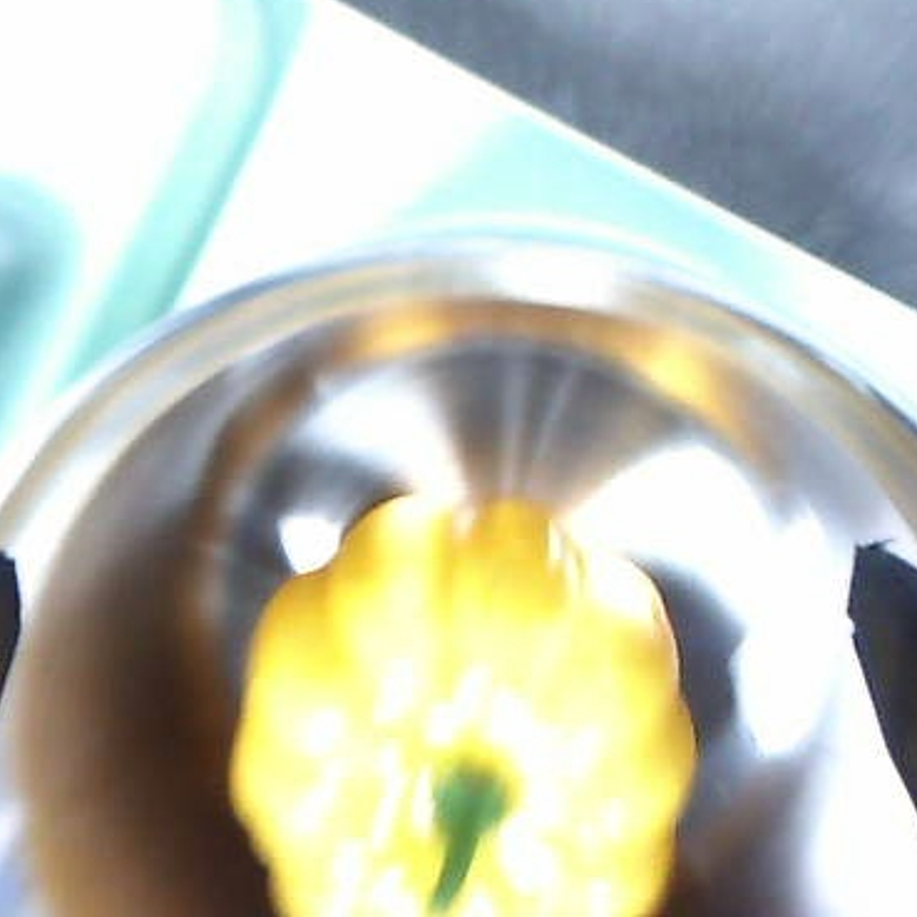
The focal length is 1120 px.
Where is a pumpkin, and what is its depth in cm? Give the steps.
Location: (465, 716)
Edge pixels: (242, 705), (684, 705)
Size in the image = 684 - 242 = 442 px
True size ≈ 7.2 cm
Distance from the camera = focal length * true size / size in the image = 1120 * 7.2 / 442 = 18.2 cm
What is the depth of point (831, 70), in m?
0.259
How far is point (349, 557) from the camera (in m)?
0.185
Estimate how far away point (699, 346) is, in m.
0.157
